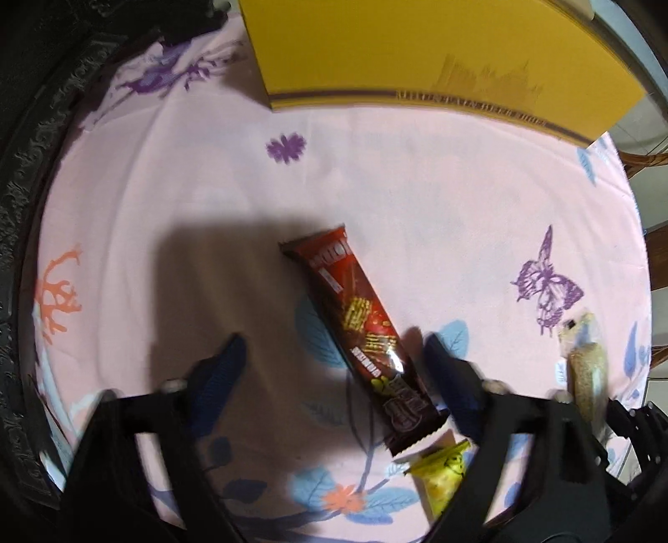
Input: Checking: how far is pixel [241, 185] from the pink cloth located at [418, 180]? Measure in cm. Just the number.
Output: 11.1
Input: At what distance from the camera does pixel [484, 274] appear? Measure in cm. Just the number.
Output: 13.3
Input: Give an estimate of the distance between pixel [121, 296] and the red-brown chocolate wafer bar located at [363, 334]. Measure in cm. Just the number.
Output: 16.8
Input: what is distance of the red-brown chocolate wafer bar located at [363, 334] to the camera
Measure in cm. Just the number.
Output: 11.4
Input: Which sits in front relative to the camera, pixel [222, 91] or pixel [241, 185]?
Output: pixel [241, 185]
